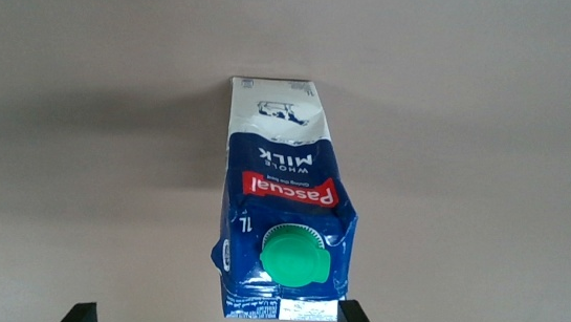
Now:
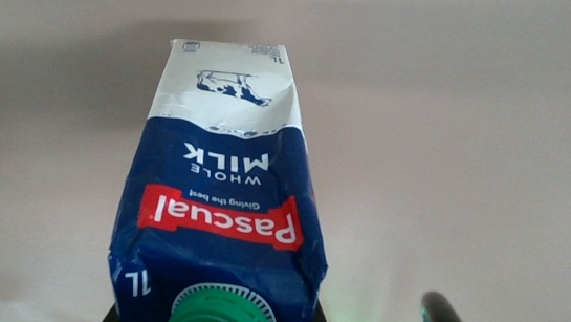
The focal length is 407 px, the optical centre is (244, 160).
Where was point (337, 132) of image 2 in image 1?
hidden
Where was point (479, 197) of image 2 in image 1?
[385, 255]
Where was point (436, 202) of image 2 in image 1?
hidden
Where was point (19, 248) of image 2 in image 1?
out of view
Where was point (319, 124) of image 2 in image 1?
hidden
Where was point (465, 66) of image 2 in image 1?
[376, 119]
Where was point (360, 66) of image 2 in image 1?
hidden
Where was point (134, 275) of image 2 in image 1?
moved
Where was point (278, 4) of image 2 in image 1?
[193, 29]
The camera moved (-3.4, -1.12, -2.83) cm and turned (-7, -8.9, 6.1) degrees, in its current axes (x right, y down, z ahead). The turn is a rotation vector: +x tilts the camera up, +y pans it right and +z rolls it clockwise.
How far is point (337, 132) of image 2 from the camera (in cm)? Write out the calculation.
Same point in image 1: hidden, so can't triangulate
Depth by eye ≈ 43.5 cm
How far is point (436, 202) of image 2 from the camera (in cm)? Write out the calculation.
Same point in image 1: hidden, so can't triangulate
Depth by eye ≈ 48.6 cm
